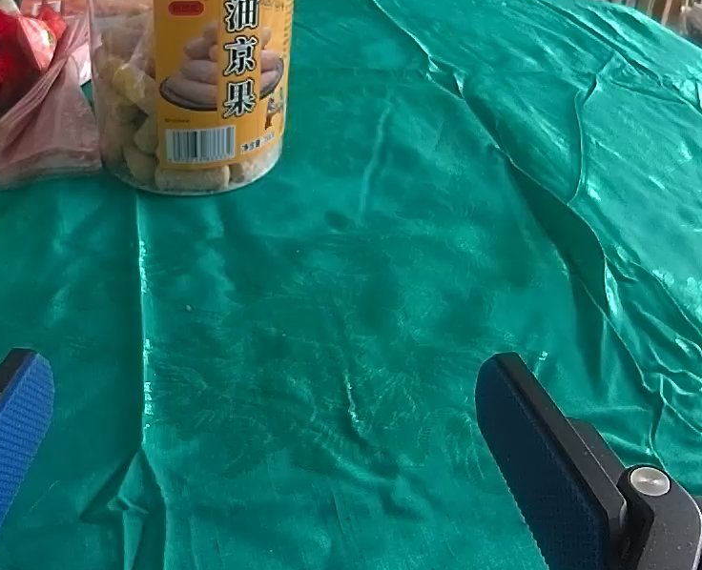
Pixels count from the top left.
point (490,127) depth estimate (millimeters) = 355
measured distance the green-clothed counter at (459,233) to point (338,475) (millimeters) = 141
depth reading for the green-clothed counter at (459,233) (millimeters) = 281
